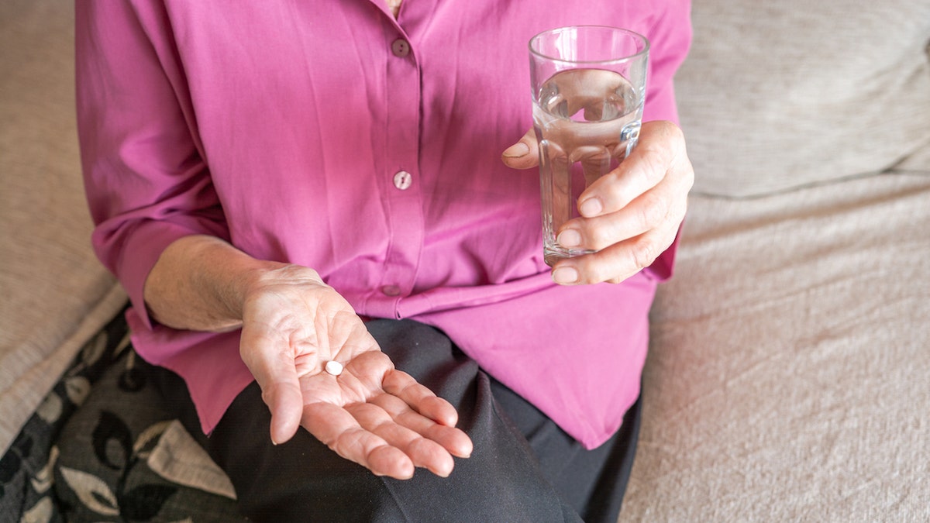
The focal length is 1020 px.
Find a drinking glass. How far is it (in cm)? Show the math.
Location: (583, 114)
Edge pixels: (552, 264), (600, 26)
Span in the image = sqrt((600 - 552)^2 + (264 - 26)^2) = 243 px
Physical span ≈ 14.5 cm
Distance from the camera = focal length * physical span / span in the image = 1020 * 14.5 / 243 = 60.9 cm
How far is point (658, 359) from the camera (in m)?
0.89
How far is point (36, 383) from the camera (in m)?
0.86
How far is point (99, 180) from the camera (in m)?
0.79
